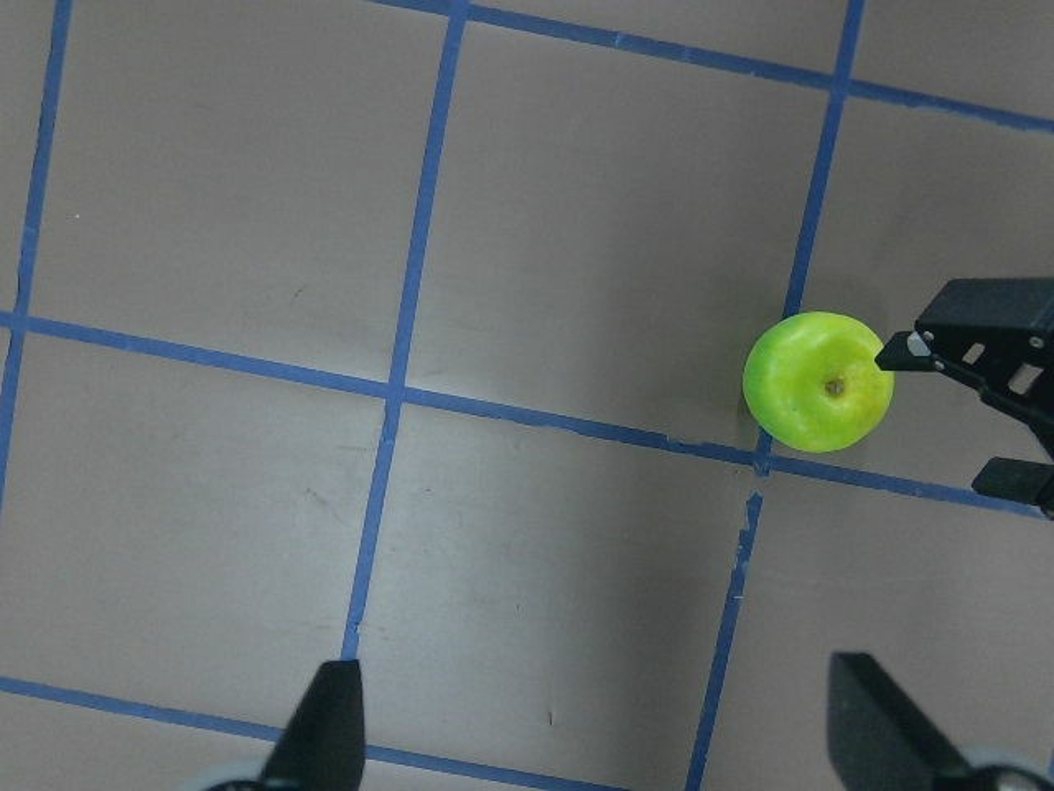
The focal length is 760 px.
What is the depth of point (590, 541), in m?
0.495
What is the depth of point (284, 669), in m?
0.500
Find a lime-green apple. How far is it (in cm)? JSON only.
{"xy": [817, 391], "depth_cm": 42.1}
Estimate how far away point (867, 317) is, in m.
0.484
